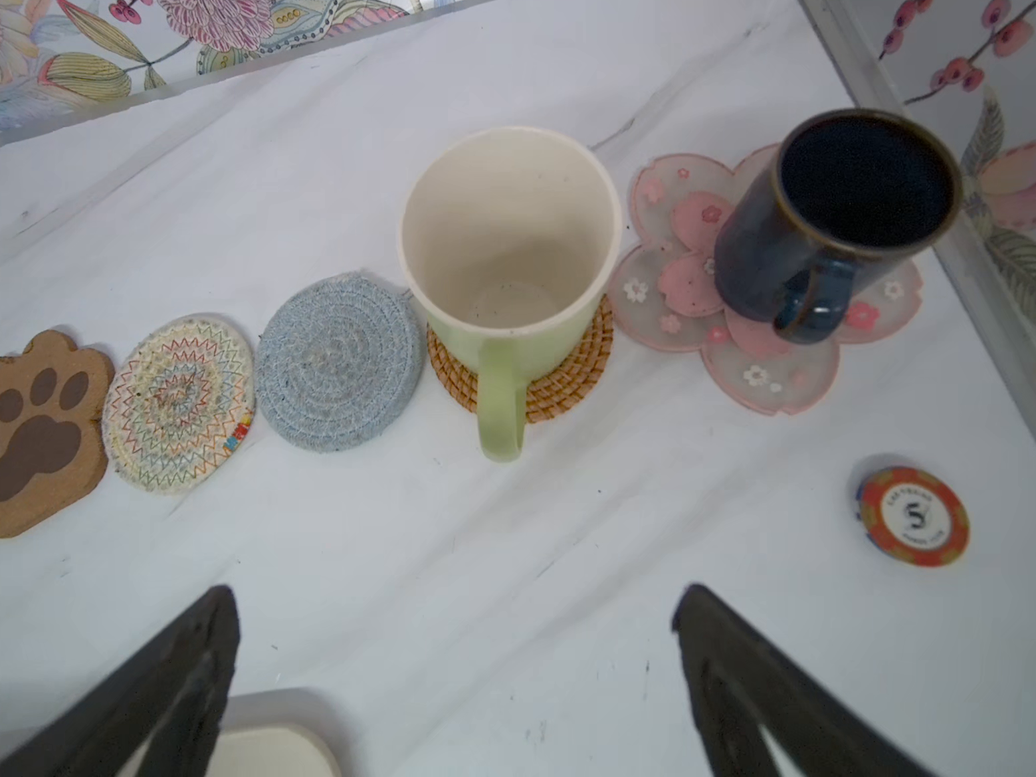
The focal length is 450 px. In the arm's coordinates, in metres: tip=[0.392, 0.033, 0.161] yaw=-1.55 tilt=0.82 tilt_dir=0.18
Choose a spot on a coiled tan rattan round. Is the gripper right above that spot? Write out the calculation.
Coiled tan rattan round: at (572, 384)
Where the gripper would land: (495, 560)
Offset right in the picture ~ 0.046 m
Offset up in the picture ~ 0.085 m
Picture right, in the arm's axes = (cos(yaw), sin(yaw)) = (cos(-1.55), sin(-1.55)) = (0.021, -1.000)
Picture up, in the arm's axes = (-sin(yaw), cos(yaw)) = (1.000, 0.021)
Move = offset right * picture right + offset up * picture up = 0.046 * (0.021, -1.000) + 0.085 * (1.000, 0.021) = (0.086, -0.044) m
Target = tip + move = (0.392, 0.033) + (0.086, -0.044) = (0.478, -0.011) m
Distance to move = sqrt(0.086**2 + (-0.044)**2) = 0.097 m
Lined up (within 0.02 m)? 0.097 >= 0.02, so no
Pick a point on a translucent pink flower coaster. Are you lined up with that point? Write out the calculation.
Translucent pink flower coaster: at (762, 371)
Where the gripper would land: (495, 560)
Offset right in the picture ~ 0.143 m
Offset up in the picture ~ 0.086 m
Picture right, in the arm's axes = (cos(yaw), sin(yaw)) = (cos(-1.55), sin(-1.55)) = (0.021, -1.000)
Picture up, in the arm's axes = (-sin(yaw), cos(yaw)) = (1.000, 0.021)
Move = offset right * picture right + offset up * picture up = 0.143 * (0.021, -1.000) + 0.086 * (1.000, 0.021) = (0.089, -0.141) m
Target = tip + move = (0.392, 0.033) + (0.089, -0.141) = (0.481, -0.108) m
Distance to move = sqrt(0.089**2 + (-0.141)**2) = 0.167 m
Lined up (within 0.02 m)? 0.167 >= 0.02, so no
